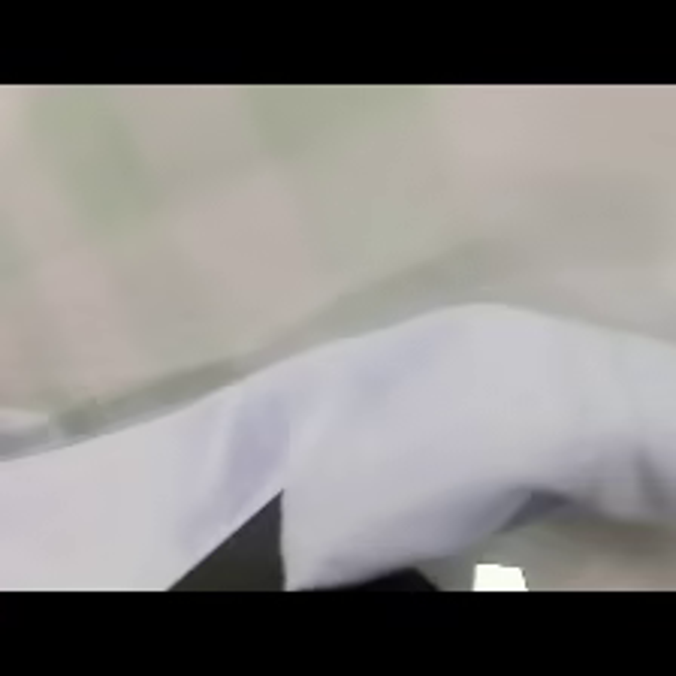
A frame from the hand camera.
Operator: Okay, how far behind the surface at (194, 149) does the surface at (140, 264) sit in centimetres? Roughly is fine. Leave out the unit.
Robot: 3
Operator: Okay, how far behind the surface at (623, 239) does the surface at (131, 375) sit in centimetres? Roughly is fine. Leave out the unit.
Robot: 12
